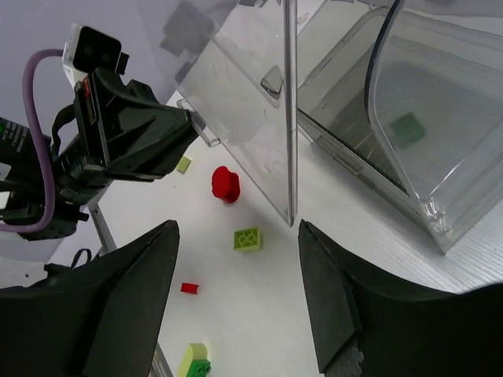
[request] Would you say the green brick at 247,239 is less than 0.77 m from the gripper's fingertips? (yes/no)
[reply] Yes.
